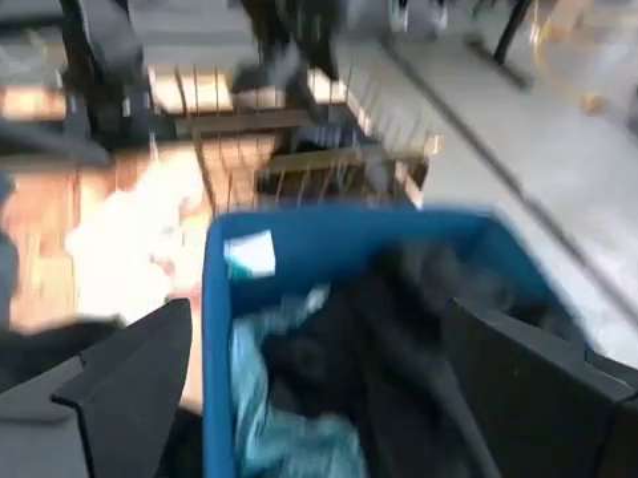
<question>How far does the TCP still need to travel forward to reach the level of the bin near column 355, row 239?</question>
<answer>about 293 mm</answer>
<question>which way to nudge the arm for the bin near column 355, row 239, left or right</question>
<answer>right</answer>
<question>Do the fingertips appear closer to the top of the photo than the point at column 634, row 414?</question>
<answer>yes</answer>
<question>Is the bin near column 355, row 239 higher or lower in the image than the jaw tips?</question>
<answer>higher</answer>
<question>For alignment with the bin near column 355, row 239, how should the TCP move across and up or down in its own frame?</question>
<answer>right 58 mm, then down 91 mm</answer>
